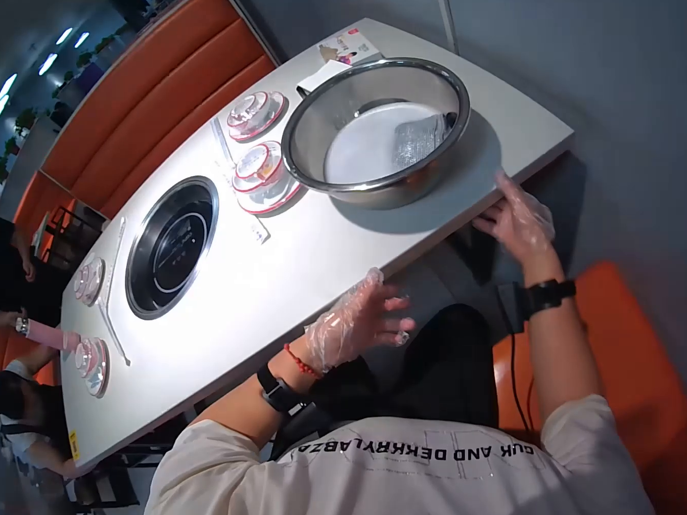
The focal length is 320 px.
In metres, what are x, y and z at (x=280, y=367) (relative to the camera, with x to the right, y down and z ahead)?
(-0.081, 0.139, 0.376)

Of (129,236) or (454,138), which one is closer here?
(454,138)

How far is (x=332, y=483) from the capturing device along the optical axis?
18.5 cm

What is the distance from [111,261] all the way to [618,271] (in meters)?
1.333

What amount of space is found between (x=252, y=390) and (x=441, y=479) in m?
0.254

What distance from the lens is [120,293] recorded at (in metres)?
0.700

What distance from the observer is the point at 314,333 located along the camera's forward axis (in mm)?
382

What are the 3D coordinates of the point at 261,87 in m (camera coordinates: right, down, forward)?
(-0.246, -0.492, 0.798)

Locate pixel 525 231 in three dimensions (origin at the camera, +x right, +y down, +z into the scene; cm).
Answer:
(24.1, -3.6, 36.6)

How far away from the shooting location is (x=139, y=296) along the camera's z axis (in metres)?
0.748

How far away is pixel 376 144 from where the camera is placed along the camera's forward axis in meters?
0.493

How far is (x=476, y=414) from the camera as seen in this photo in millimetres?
448

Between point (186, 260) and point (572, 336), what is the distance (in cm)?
78.8

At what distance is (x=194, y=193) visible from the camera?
0.785m

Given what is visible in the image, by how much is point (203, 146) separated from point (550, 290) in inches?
34.27

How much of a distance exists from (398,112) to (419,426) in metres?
0.476

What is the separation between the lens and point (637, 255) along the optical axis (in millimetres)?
424

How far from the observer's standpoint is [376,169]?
1.544 feet

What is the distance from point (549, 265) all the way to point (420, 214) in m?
0.195
